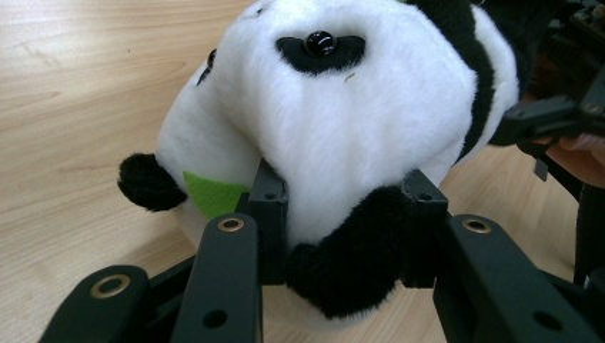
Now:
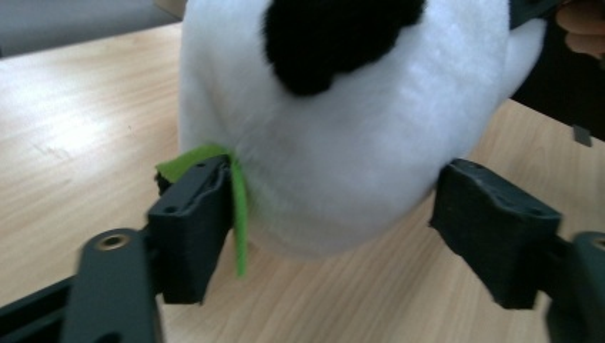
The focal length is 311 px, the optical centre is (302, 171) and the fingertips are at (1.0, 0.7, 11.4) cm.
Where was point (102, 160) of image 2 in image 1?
[95, 80]
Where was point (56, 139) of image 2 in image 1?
[46, 42]
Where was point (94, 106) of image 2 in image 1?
[93, 16]
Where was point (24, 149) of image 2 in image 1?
[10, 44]
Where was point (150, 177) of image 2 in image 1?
[144, 111]
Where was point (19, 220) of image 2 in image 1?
[1, 124]
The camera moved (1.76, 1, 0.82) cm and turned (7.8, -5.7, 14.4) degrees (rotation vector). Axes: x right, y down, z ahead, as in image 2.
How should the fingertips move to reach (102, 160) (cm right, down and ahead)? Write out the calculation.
Same point in image 1: (95, 80)
Lens distortion: small
Without the rotation = (95, 80) rotated by (-7.8, 5.7, -14.4) degrees = (131, 174)
Shift in x = 131 − 102 = 29 px
Pixels from centre = 131 − 302 = -171 px
Depth = (focal length × move right − pixels from centre × move ahead) ÷ shift = (311 × 1.76 − (-171) × 0.82) ÷ 29 = (547.36 − (-140.22)) ÷ 29 = 687.58 ÷ 29 = 23.7 cm
Right of the camera ≈ -15.4 cm
Down from the camera ≈ -0.8 cm
From the fingertips = (right, down, depth) − fingertips = (-15.4, -0.8, 23.7) − (1.0, 0.7, 11.4) = (-16.4, -1.5, 12.3) cm
Between the fingers? no
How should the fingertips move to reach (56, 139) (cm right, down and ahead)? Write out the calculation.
Same point in image 1: (46, 42)
Lens distortion: small
Without the rotation = (46, 42) rotated by (-7.8, 5.7, -14.4) degrees = (85, 152)
Shift in x = 85 − 56 = 29 px
Pixels from centre = 85 − 302 = -217 px
Depth = (focal length × move right − pixels from centre × move ahead) ÷ shift = (311 × 1.76 − (-217) × 0.82) ÷ 29 = (547.36 − (-177.94)) ÷ 29 = 725.3 ÷ 29 = 25.0 cm
Right of the camera ≈ -20.0 cm
Down from the camera ≈ -2.6 cm
From the fingertips = (right, down, depth) − fingertips = (-20.0, -2.6, 25.0) − (1.0, 0.7, 11.4) = (-21.0, -3.3, 13.6) cm
Between the fingers? no
